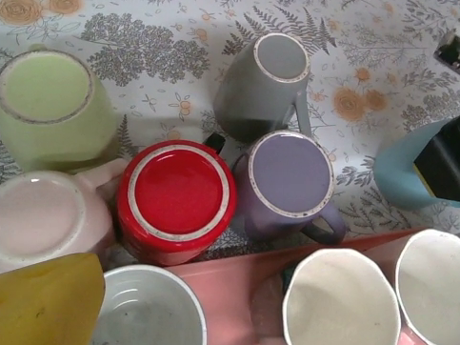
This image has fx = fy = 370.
Q: Would nudging the red mug near x=177, y=200 rightward in the camera's view give it more room from the purple mug near x=285, y=180?
A: no
Q: After turning the printed photo 180 degrees, which side of the green mug near x=51, y=108 is the purple mug near x=285, y=180 on, left or right?
A: left
Q: If the image is read out row by row starting from the top, is the purple mug near x=285, y=180 reached before the grey mug near x=268, y=79?
A: no
Q: If this image were shown on a transparent display and viewed from its front, is the grey mug near x=268, y=79 to the right or left of the red mug near x=177, y=200?
A: right
Q: In the camera view, is neither 'the gripper is right of the green mug near x=51, y=108' nor 'the green mug near x=51, y=108 is left of the gripper' false?
A: yes
